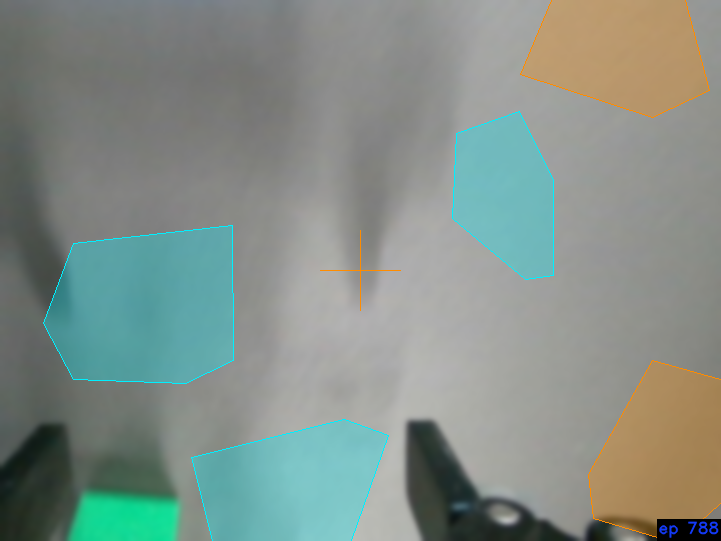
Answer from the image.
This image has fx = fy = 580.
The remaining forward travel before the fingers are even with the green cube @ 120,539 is 1.8 cm.
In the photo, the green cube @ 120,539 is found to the left of the gripper.
